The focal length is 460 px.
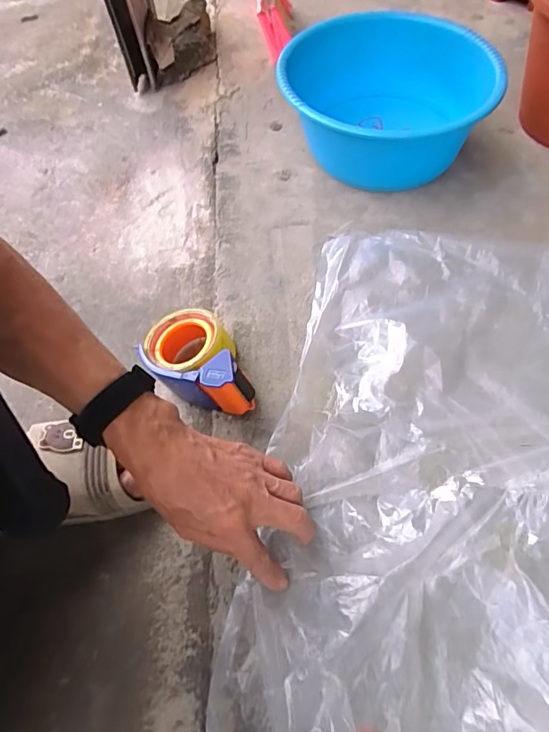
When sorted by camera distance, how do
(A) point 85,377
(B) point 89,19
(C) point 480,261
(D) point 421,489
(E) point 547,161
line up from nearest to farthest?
1. (A) point 85,377
2. (D) point 421,489
3. (C) point 480,261
4. (E) point 547,161
5. (B) point 89,19

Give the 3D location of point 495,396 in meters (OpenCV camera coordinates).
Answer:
(0.243, 0.032, 0.482)

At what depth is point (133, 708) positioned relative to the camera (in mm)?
406

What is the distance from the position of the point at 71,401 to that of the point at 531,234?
59.9 cm

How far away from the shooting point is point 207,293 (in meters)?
0.615

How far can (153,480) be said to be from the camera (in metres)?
0.367

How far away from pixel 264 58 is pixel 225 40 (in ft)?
0.343

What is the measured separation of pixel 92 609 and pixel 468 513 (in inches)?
14.06

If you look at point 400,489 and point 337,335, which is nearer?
point 400,489

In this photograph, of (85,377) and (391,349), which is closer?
(85,377)

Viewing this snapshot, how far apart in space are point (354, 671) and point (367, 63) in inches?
32.21

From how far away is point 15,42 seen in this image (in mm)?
1096

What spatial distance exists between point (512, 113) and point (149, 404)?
2.533 ft

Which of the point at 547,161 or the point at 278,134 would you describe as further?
the point at 278,134

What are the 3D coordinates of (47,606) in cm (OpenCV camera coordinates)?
(-20.5, 21.8, 46.3)

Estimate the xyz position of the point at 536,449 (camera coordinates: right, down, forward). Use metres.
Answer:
(0.263, 0.081, 0.439)

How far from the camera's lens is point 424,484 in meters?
0.447

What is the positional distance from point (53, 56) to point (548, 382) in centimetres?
119.1

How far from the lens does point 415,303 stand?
0.546m

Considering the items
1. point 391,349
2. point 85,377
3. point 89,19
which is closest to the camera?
point 85,377

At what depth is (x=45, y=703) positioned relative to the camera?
0.420m

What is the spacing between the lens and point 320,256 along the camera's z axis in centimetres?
61.2

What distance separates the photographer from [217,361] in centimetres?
47.2
